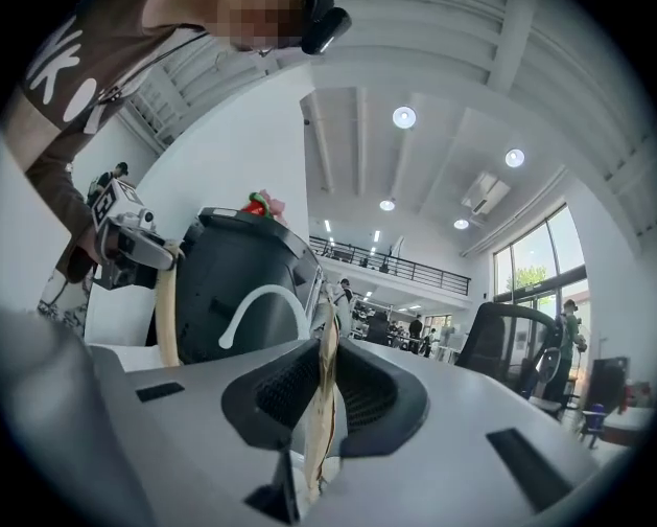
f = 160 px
Input: Pixel <432, 226> closer than 10 metres to the lens? Yes or no?
Output: yes
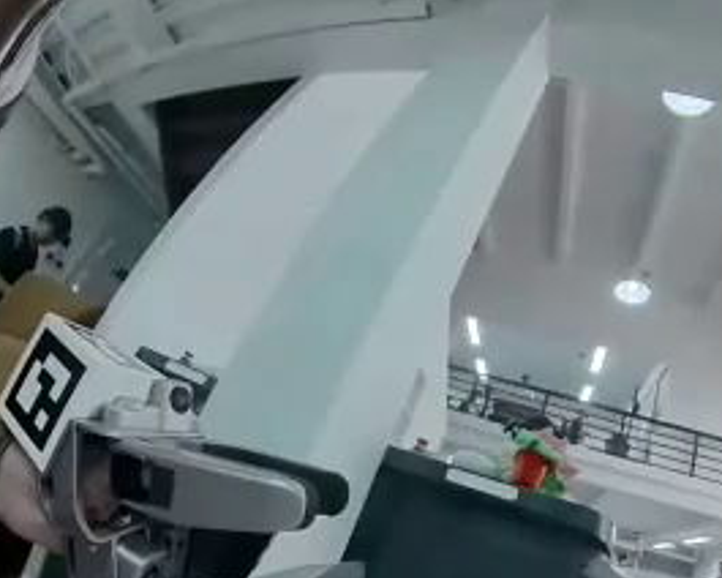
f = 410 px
Input: Pixel <510, 208> closer than 4 metres to the lens? Yes or no?
Output: no
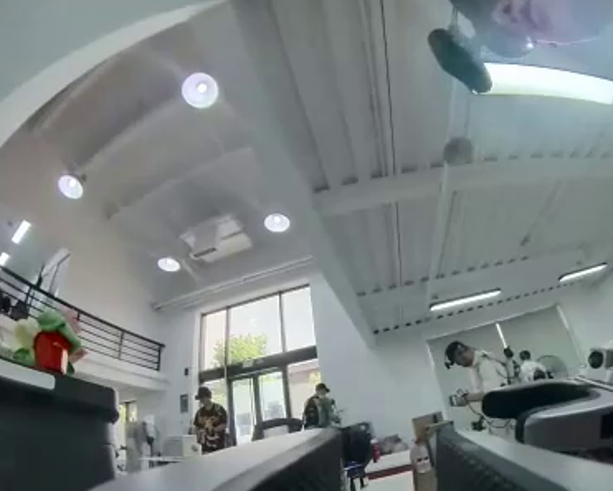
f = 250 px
Input: Pixel <235, 324> closer than 4.4 metres to the lens? Yes or no?
Output: no
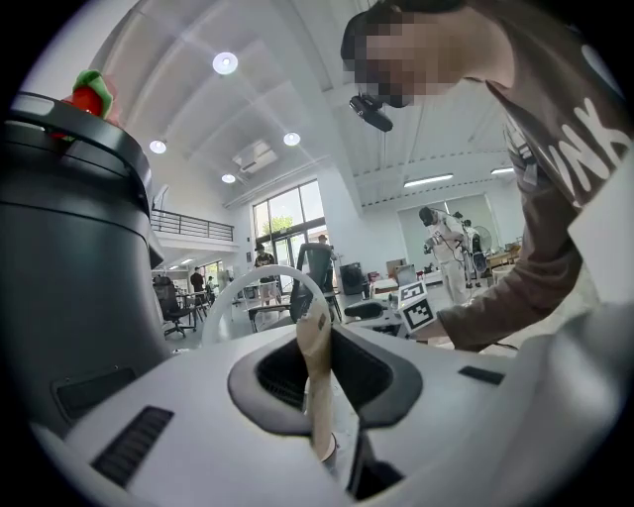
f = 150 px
Input: Pixel <297, 172> closer than 2.1 metres to the lens? Yes or no?
Output: no
